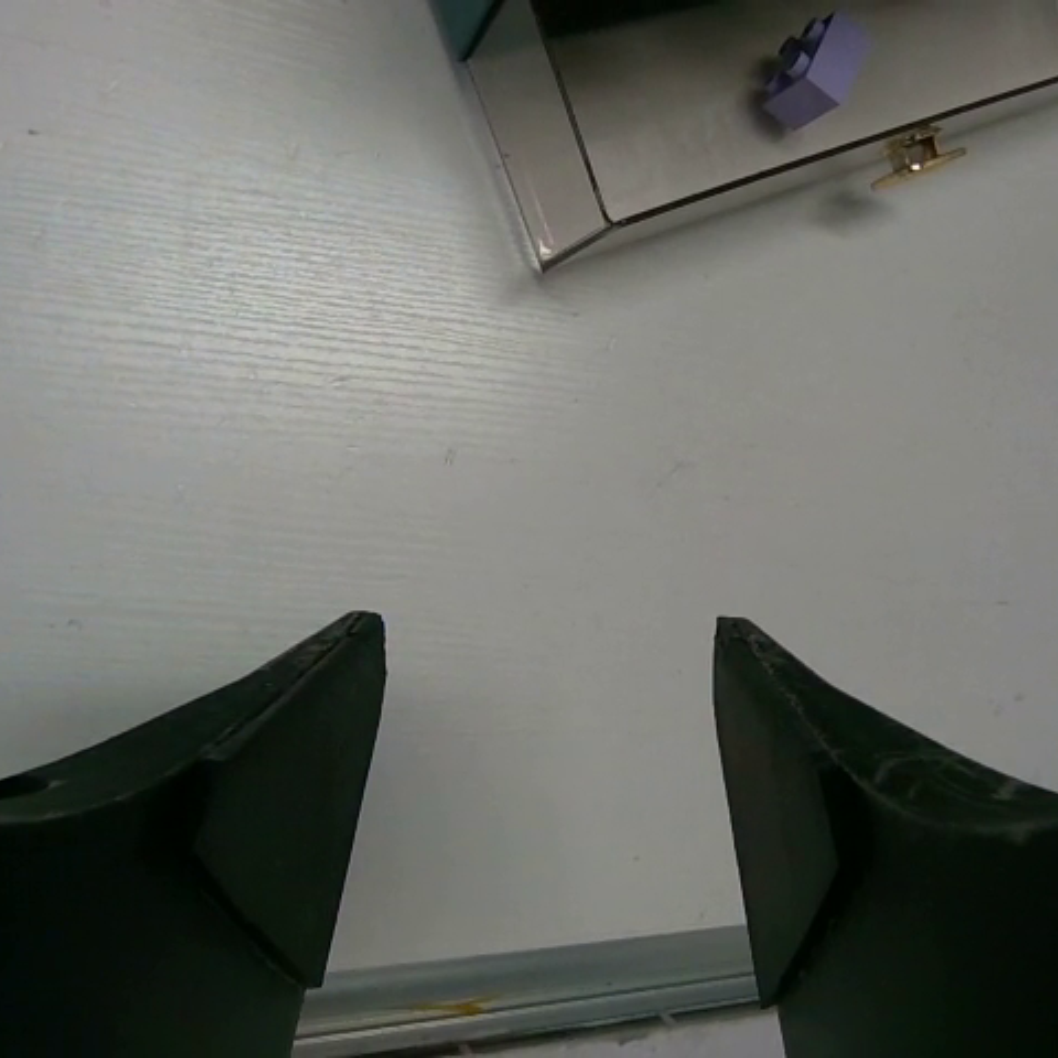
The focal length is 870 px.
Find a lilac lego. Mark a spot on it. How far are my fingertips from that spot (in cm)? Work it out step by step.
Where the fingertips would meet: pixel (545, 635), depth ~ 14.9 cm
Lilac lego: pixel (821, 60), depth ~ 34.2 cm
Forward = object depth - fingertip depth = 34.2 - 14.9 = 19.3 cm
Right of the fingertips ~ 10.3 cm
Down from the fingertips ~ -20.7 cm
Total distance = sqrt(forward**2 + right**2 + down**2) = sqrt(19.3**2 + 10.3**2 + (-20.7)**2) = 30.1 cm
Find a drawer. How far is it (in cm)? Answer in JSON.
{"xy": [629, 122], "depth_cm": 35.6}
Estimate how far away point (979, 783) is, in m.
0.076
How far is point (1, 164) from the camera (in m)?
0.277
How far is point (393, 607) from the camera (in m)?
0.332
